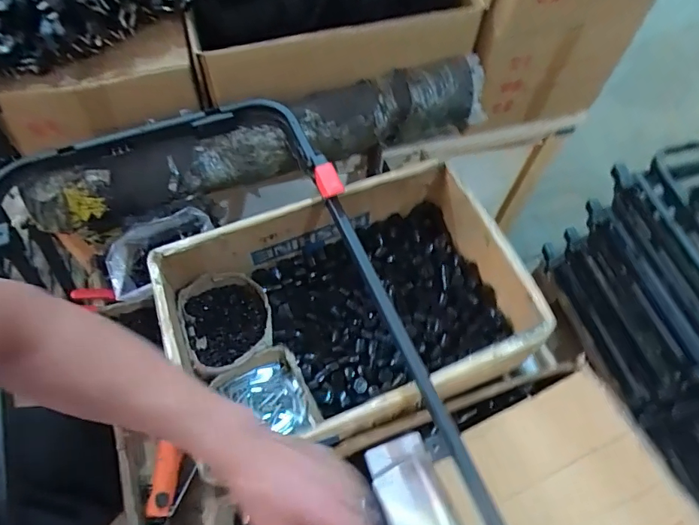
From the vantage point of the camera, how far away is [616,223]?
1.39 metres

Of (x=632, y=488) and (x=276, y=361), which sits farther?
(x=276, y=361)

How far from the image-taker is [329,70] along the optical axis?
3.310ft

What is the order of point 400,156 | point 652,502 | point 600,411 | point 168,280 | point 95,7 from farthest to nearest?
point 400,156
point 95,7
point 168,280
point 600,411
point 652,502

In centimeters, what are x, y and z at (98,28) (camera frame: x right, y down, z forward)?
(-44.4, -41.2, 83.4)

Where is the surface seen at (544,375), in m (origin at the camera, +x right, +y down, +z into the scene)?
(0.285, 0.165, 0.690)

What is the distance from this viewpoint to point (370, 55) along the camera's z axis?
36.34 inches

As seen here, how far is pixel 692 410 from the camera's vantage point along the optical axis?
47.93 inches

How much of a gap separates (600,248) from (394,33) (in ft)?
3.22

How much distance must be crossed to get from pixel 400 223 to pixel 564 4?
48.7 cm

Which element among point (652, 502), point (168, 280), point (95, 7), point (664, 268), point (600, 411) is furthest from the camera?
point (664, 268)

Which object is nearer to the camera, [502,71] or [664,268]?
[502,71]

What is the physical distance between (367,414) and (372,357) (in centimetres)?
17.5

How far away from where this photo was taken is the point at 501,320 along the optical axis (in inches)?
31.56

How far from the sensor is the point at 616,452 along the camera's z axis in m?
0.62

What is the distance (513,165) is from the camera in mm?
1255

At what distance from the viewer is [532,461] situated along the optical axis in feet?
2.08

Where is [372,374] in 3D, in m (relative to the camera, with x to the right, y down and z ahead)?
(0.036, 0.175, 0.741)

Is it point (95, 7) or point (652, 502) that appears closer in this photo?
point (652, 502)

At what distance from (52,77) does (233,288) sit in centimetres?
47.7

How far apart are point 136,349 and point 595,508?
22.78 inches

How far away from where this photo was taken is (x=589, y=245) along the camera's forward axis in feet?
4.79

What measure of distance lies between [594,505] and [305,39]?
867mm
